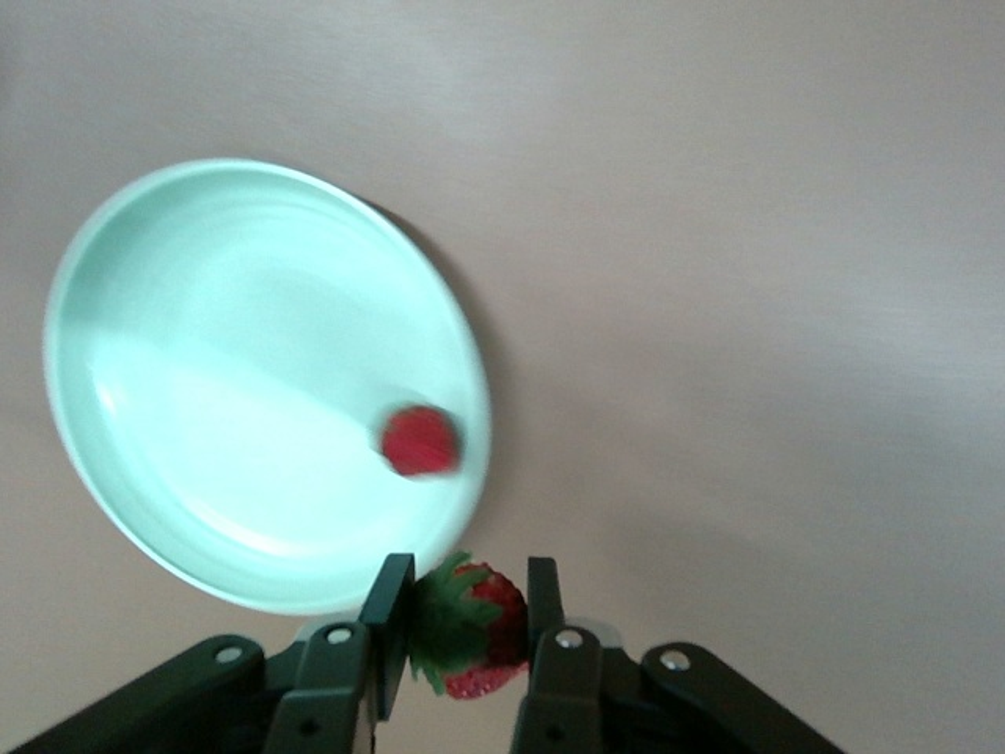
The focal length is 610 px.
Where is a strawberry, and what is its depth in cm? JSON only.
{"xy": [420, 439], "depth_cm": 24.7}
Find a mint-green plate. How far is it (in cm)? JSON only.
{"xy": [242, 321], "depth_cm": 27.1}
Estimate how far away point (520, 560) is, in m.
0.286
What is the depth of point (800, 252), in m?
0.234
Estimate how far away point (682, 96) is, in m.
0.226
